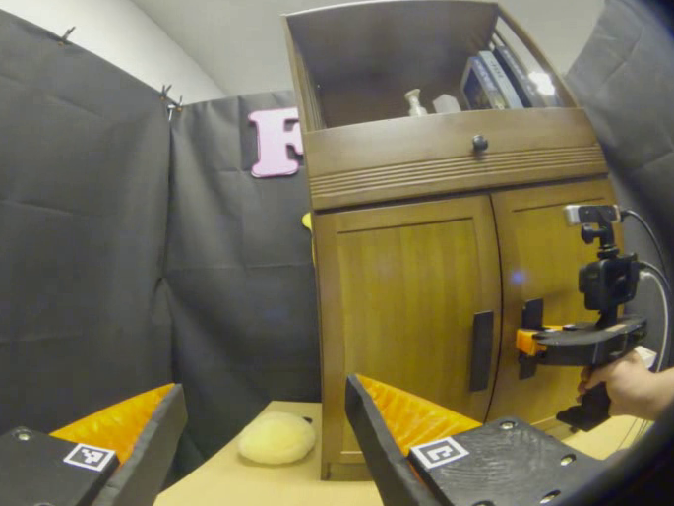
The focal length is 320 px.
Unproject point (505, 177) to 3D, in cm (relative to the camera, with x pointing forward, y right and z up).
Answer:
(38.2, 23.9, 10.8)

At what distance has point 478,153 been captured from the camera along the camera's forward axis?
1.283 ft

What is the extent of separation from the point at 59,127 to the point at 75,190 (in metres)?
0.313

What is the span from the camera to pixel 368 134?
16.70 inches

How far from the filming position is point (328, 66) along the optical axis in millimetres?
825

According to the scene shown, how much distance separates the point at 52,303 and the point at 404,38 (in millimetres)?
1409

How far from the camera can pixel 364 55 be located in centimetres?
77.6

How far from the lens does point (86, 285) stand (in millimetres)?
798

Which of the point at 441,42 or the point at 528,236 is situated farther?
the point at 441,42

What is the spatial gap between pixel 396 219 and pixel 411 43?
0.703 m

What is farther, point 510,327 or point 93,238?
point 93,238

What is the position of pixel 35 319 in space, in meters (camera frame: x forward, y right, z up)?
(0.605, -0.877, -0.264)

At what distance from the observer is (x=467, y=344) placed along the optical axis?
1.439 feet

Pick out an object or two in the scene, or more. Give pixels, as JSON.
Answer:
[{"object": "cabinet", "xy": [454, 262]}]

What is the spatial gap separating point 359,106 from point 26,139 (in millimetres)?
1163

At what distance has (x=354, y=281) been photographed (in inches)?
17.28

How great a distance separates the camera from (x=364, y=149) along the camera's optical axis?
0.421m

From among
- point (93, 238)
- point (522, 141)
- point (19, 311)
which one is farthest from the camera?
point (93, 238)
